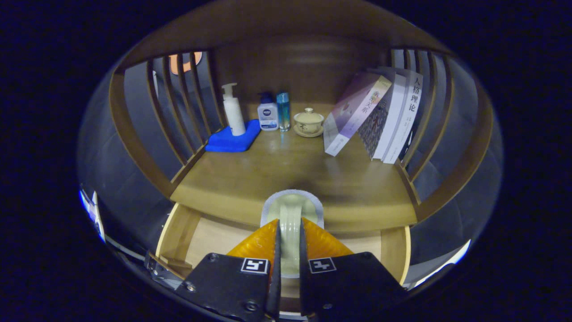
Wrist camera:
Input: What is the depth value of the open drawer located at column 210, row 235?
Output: Roughly 291 millimetres
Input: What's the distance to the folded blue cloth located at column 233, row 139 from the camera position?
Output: Roughly 374 millimetres
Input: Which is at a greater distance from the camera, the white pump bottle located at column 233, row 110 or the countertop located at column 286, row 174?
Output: The white pump bottle
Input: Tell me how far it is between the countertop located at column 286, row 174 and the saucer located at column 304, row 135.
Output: Roughly 161 millimetres
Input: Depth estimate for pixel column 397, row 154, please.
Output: Roughly 284 millimetres
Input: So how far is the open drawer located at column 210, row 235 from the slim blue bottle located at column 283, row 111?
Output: Roughly 450 millimetres
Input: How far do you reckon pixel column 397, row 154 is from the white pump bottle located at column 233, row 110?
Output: Roughly 461 millimetres
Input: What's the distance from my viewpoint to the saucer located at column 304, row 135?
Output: Roughly 398 millimetres
